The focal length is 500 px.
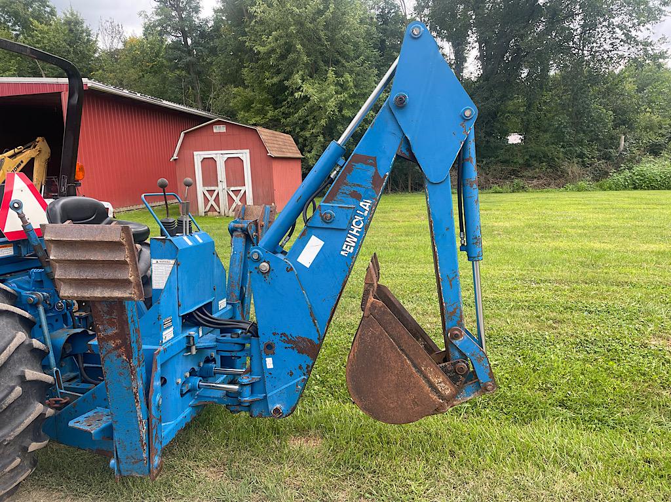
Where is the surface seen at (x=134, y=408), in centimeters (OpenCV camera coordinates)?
(-89, 70, 220)

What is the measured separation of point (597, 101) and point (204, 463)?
29.3 meters

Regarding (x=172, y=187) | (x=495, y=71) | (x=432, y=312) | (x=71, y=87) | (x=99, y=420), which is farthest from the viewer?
(x=495, y=71)

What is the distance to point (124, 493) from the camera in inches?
99.3

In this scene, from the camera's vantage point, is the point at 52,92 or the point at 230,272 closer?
the point at 230,272

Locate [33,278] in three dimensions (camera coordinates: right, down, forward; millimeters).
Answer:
(-1578, 142, 2592)

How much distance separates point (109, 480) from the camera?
2617 millimetres

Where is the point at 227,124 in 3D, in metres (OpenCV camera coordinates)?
(-3.21, -3.75, 14.67)

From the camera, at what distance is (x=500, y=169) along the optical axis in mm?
26844

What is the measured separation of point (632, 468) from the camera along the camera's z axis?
2.57 m

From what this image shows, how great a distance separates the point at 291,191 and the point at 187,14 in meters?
24.0

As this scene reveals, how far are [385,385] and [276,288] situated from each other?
0.70 meters

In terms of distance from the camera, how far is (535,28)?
86.1 ft

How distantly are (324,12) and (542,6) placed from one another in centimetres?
1185

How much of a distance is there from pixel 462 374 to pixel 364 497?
80cm

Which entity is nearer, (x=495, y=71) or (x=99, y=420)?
(x=99, y=420)

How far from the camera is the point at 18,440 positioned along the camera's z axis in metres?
2.14

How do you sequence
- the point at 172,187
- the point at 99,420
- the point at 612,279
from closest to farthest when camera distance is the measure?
the point at 99,420
the point at 612,279
the point at 172,187

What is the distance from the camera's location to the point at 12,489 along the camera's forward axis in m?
2.18

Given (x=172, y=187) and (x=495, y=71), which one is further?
(x=495, y=71)

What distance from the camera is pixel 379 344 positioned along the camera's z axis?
2.32 m

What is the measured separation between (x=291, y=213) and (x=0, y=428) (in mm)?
1564

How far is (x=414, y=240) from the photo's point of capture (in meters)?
9.48
